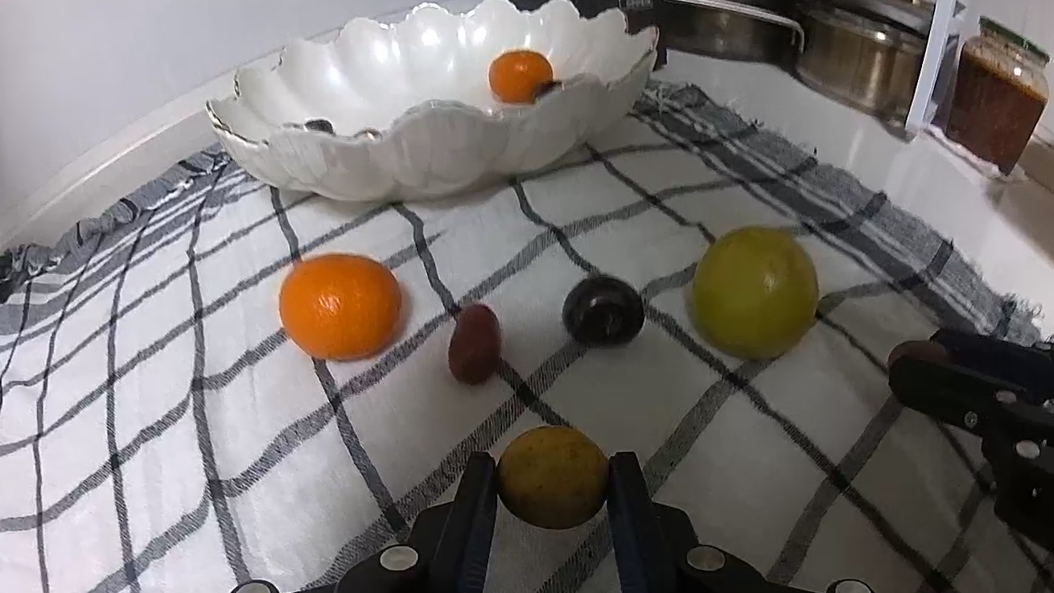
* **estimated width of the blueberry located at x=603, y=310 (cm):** 2.9
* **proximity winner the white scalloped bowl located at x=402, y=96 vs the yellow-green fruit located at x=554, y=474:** yellow-green fruit
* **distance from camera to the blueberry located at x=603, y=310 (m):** 0.172
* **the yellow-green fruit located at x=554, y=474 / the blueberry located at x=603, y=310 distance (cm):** 7.7
